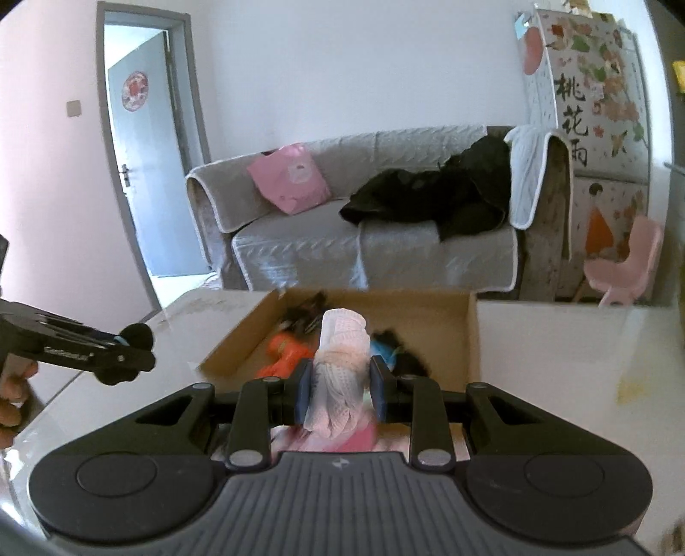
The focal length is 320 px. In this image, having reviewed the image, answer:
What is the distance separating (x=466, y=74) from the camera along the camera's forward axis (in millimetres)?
1291

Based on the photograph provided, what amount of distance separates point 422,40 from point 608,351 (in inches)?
67.46

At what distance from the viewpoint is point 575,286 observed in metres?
1.14

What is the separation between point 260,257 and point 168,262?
1.44m

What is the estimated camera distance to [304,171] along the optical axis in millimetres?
1553

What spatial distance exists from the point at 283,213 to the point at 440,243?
0.82 meters

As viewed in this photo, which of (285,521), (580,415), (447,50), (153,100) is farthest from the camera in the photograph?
(153,100)

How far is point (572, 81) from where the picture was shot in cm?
76.8

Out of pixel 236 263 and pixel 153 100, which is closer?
pixel 236 263

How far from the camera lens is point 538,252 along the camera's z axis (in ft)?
3.21

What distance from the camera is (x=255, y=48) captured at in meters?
1.50

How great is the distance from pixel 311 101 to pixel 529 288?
1.51 meters

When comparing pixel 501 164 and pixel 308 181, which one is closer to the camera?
pixel 501 164

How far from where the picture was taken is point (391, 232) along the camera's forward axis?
1.14 m

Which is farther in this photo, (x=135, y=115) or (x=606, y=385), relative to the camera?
(x=135, y=115)

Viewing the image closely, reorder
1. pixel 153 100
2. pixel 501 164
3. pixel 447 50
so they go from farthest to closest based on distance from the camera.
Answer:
pixel 153 100, pixel 447 50, pixel 501 164

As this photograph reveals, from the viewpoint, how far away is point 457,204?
1065mm

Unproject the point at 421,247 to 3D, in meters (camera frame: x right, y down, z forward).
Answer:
(0.283, -0.156, 1.083)

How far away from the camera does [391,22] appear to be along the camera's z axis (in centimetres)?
125.4

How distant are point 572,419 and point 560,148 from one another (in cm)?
89.9

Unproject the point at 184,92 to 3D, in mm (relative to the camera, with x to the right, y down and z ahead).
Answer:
(-1057, -1353, 1653)

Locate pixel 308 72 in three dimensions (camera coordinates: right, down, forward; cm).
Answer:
(-18.9, -127.7, 152.4)

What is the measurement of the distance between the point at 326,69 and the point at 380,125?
472 millimetres
